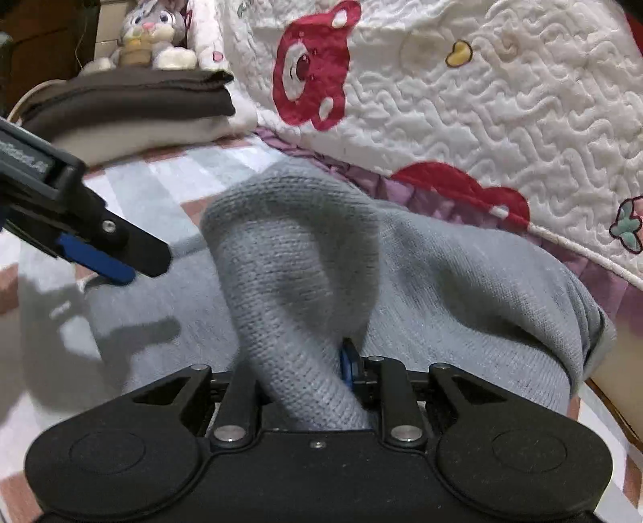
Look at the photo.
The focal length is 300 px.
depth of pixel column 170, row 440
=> About 1.9 inches.
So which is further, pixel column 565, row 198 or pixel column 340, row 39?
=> Pixel column 340, row 39.
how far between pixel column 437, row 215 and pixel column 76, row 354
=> About 15.8 inches.
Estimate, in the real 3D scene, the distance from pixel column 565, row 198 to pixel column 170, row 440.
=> About 14.5 inches.
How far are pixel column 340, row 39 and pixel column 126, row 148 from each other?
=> About 14.3 inches.
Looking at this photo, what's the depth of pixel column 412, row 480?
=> About 1.7 inches.
